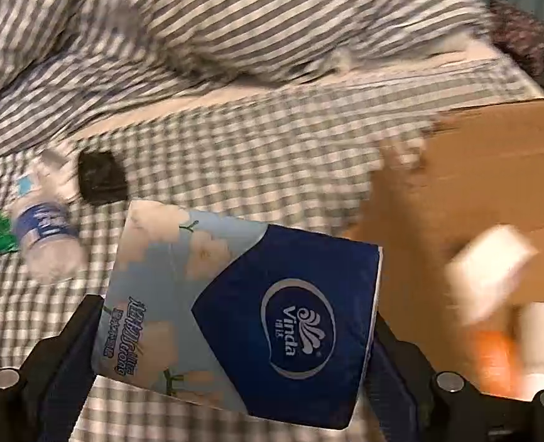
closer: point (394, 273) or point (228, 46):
Point (394, 273).
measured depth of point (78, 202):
409 mm.
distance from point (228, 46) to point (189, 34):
47 mm.
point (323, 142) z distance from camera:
411 mm.
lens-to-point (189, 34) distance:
398 mm.
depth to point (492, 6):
1455 mm.
